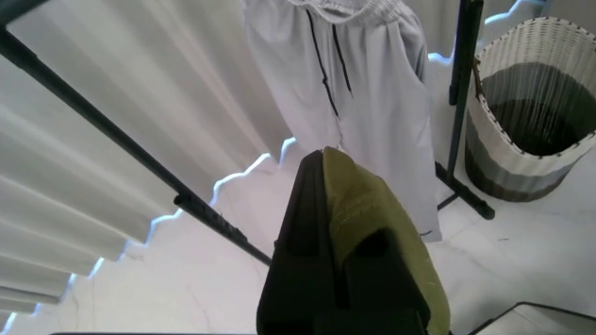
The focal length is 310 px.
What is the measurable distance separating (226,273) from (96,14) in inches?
40.24

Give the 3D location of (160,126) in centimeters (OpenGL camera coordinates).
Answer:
(-53.6, 15.9, -119.7)

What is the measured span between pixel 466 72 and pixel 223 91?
82.4cm

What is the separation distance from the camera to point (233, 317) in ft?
3.902

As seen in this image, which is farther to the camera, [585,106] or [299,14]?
[585,106]

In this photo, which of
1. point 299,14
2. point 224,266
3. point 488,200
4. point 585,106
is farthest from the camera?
point 224,266

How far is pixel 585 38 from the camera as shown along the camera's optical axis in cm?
85.0

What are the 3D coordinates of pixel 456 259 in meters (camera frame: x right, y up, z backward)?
(0.546, -0.315, -1.048)

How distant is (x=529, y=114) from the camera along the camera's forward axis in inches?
44.93

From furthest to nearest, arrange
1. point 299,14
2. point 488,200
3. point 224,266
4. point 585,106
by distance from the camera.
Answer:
point 224,266
point 488,200
point 585,106
point 299,14

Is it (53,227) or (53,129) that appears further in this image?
(53,227)

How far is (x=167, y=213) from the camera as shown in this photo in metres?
1.554

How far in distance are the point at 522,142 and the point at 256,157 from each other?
114.0 cm

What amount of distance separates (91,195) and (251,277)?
0.749 meters

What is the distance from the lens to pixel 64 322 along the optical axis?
4.690 ft

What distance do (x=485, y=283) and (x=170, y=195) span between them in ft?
4.374

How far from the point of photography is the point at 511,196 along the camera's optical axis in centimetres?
102.1

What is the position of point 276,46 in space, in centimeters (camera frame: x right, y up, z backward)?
(-3.6, 20.4, -52.0)

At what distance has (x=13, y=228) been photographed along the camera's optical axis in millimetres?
1178

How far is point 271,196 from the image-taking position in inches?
56.64

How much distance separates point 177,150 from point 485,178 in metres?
1.186

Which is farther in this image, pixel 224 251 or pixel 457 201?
pixel 224 251

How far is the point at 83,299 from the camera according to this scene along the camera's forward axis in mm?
1464
